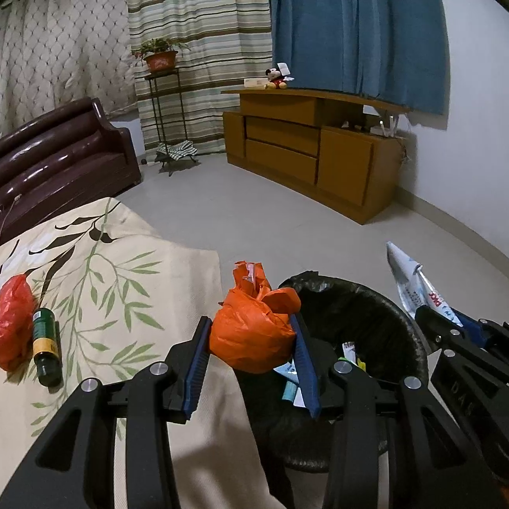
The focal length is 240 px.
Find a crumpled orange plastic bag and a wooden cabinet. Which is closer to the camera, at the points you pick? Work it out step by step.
Crumpled orange plastic bag: pixel (253, 333), depth ≈ 9.7 cm
Wooden cabinet: pixel (309, 153), depth ≈ 126.5 cm
Compare the depths: 9.7 < 126.5
Answer: crumpled orange plastic bag
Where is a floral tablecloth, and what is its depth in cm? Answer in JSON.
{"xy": [110, 274], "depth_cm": 19.9}
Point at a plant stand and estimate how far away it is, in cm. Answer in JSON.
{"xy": [165, 114], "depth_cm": 180.8}
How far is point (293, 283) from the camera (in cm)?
32.2
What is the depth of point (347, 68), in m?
1.132
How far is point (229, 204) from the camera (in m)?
1.467
